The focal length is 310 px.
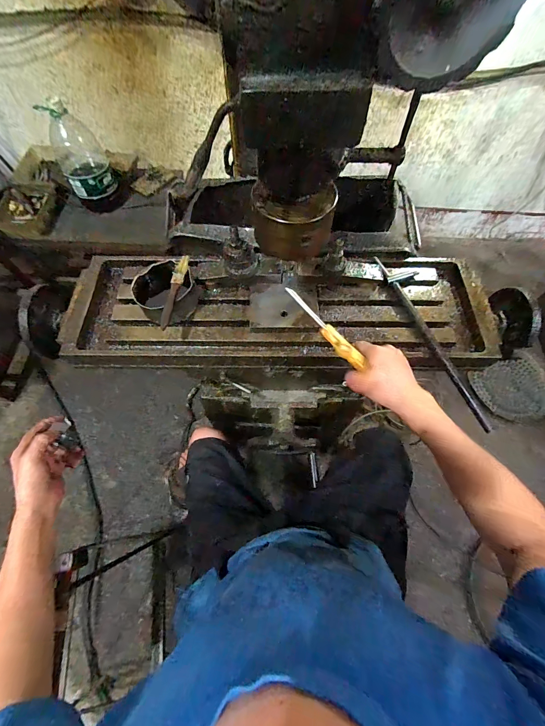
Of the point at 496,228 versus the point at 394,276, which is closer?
the point at 394,276

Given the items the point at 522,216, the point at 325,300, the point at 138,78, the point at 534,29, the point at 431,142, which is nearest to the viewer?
the point at 325,300

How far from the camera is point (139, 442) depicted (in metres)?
1.382

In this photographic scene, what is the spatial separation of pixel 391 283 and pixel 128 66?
147.8 cm

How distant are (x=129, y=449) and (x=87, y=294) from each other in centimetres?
94.7

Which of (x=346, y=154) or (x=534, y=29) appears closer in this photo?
(x=346, y=154)

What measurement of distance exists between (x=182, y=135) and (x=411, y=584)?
212.1 cm

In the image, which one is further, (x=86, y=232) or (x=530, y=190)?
(x=530, y=190)

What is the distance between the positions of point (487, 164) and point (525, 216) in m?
0.416

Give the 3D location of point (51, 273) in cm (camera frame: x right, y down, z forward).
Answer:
(-107.0, -43.5, 149.2)

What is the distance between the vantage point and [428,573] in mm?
1139

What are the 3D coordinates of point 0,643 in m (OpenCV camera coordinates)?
(-0.287, 0.297, 0.325)

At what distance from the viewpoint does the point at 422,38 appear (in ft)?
0.777

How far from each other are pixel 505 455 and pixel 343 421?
1.123 m

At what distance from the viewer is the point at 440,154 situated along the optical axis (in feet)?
4.854

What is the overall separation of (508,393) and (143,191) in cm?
191.6

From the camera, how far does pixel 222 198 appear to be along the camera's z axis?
755 mm

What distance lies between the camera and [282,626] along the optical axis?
0.849 feet

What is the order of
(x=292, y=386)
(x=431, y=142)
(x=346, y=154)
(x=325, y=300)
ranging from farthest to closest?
1. (x=431, y=142)
2. (x=292, y=386)
3. (x=325, y=300)
4. (x=346, y=154)

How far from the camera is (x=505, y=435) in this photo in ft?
4.727

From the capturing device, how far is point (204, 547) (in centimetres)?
58.2

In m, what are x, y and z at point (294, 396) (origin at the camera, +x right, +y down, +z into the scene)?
(0.049, 0.075, 0.702)

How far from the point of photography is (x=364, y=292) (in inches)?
24.10
